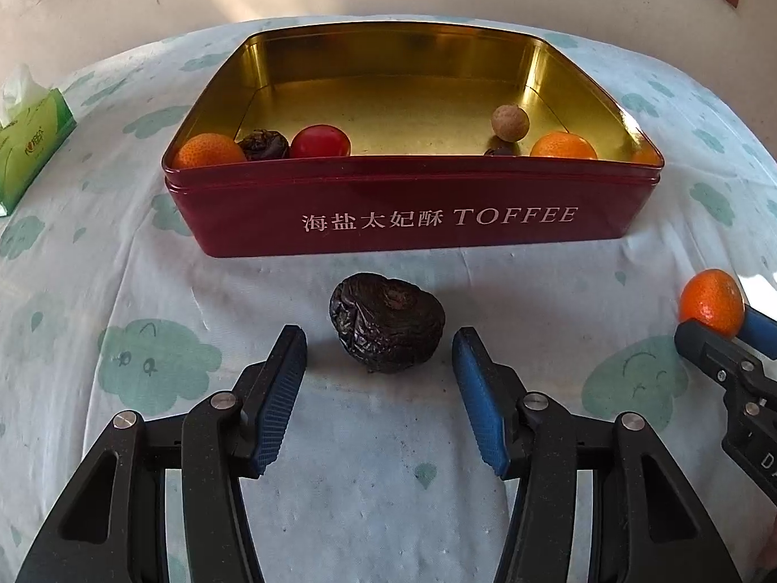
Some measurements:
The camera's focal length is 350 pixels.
**Question:** If a hook dragged the small brown round fruit seen at [509, 121] horizontally until it reached the nearer side edge of the picture, would it move right or left?
**Answer:** right

**Question:** Would choosing the small brown round fruit seen at [509, 121] be an error if the request was for whichever of the small brown round fruit seen at [509, 121] and the dark wrinkled fruit seen at [390, 323] is further left in the image?
**Answer:** yes

**Question:** Sorting by position in the frame with the highest in the image listed first, which of the dark wrinkled fruit seen at [390, 323] or the small brown round fruit seen at [509, 121] comes first?
**Answer:** the small brown round fruit

**Question:** If a fog effect that thickens with distance were added to this image, which of the small brown round fruit seen at [509, 121] or the dark wrinkled fruit seen at [390, 323] would look more washed out?
**Answer:** the small brown round fruit

